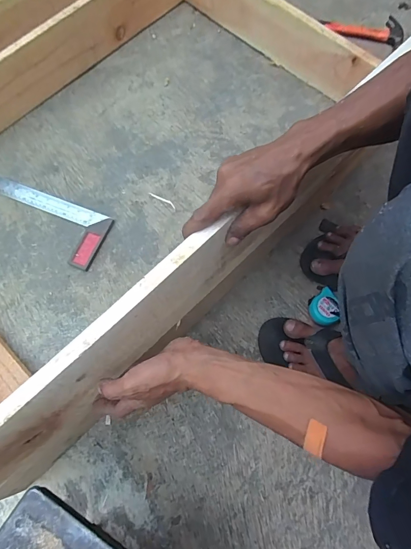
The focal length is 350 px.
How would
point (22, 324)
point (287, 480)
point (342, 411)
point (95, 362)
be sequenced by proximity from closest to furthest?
point (342, 411), point (95, 362), point (287, 480), point (22, 324)

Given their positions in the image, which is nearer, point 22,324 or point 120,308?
point 120,308

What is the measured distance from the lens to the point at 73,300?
2.183 feet

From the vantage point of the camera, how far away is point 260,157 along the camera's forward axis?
0.37 meters

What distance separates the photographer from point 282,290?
0.65 m

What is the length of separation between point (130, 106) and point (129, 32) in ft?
0.68

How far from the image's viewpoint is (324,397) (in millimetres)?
347

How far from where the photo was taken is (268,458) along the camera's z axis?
549 millimetres

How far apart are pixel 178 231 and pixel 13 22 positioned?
606 millimetres

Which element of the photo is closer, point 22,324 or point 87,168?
point 22,324

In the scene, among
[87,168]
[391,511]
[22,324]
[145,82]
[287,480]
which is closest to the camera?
[391,511]

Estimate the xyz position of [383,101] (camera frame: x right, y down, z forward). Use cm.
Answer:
(18.1, -17.3, 36.0)

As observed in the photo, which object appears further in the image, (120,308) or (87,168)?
(87,168)

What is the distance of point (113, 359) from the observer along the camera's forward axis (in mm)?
425

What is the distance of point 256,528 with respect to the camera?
20.14 inches

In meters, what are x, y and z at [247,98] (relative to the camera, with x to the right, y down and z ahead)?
(0.098, -0.397, 0.820)

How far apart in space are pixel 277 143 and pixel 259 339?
13.48 inches

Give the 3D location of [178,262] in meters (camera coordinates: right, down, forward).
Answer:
(-0.029, -0.011, 0.385)

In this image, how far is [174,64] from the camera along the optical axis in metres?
0.87

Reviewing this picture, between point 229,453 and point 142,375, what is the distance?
284mm

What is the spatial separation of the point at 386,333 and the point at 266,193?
0.19 m

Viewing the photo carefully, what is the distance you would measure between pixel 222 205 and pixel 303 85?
620 millimetres

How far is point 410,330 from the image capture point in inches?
8.91
